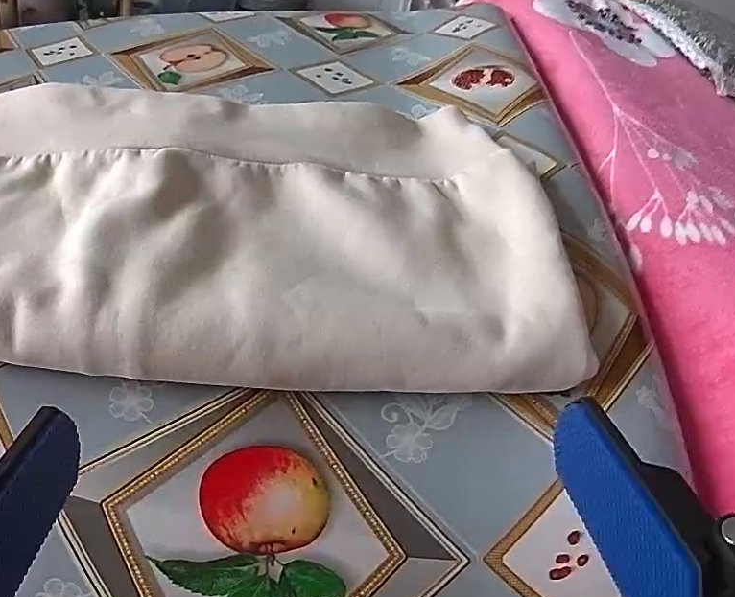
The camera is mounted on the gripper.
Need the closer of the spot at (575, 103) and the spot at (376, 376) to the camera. The spot at (376, 376)
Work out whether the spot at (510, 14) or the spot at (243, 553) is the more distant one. The spot at (510, 14)
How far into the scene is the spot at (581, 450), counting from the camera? 4.2 inches
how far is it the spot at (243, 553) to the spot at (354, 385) 3.7 inches
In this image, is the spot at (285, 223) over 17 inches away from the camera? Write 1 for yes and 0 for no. 0
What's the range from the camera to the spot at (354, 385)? 10.8 inches
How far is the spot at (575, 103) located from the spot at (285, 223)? 14.7 inches
